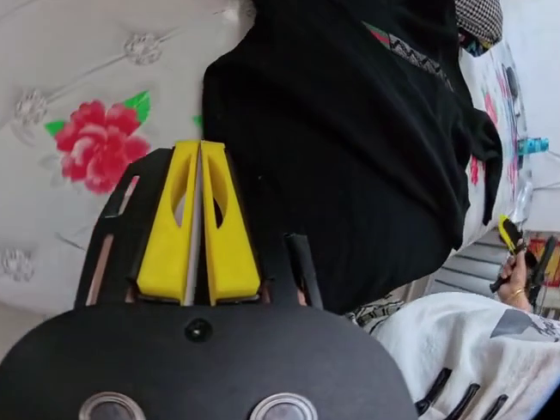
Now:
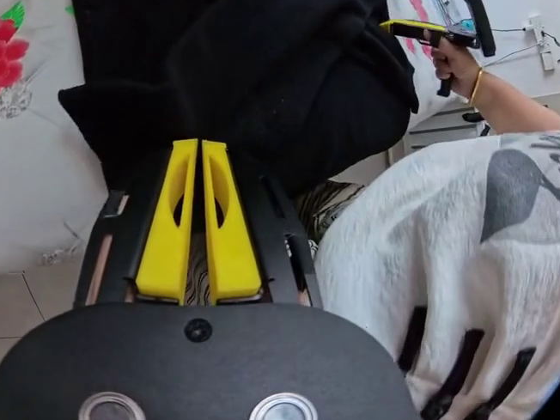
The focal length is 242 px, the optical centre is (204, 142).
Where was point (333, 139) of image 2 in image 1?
[379, 279]
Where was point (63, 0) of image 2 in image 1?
[192, 105]
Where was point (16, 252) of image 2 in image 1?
hidden
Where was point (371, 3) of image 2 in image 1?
[455, 143]
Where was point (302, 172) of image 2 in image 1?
[344, 302]
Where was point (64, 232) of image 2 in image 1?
hidden
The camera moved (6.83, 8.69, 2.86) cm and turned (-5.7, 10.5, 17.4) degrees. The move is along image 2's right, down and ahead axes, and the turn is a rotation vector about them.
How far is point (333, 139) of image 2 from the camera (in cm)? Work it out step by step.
In image 1: (379, 279)
Lens distortion: too large to triangulate
Depth ≈ 26.0 cm
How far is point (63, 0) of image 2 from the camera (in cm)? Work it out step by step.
In image 1: (192, 105)
Lens distortion: too large to triangulate
Depth ≈ 17.6 cm
